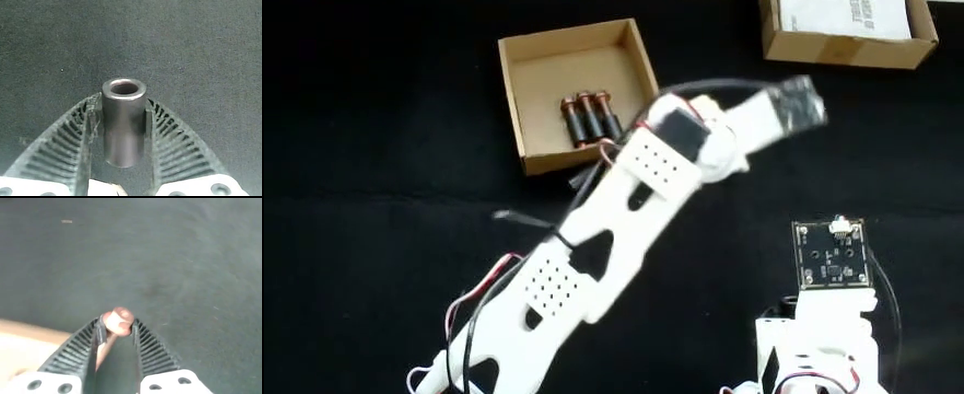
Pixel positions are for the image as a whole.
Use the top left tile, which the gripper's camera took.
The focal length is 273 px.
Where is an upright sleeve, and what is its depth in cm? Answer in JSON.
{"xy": [124, 128], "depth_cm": 12.3}
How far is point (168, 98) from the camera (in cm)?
24.8
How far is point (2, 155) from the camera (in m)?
0.223
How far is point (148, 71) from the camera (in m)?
0.250
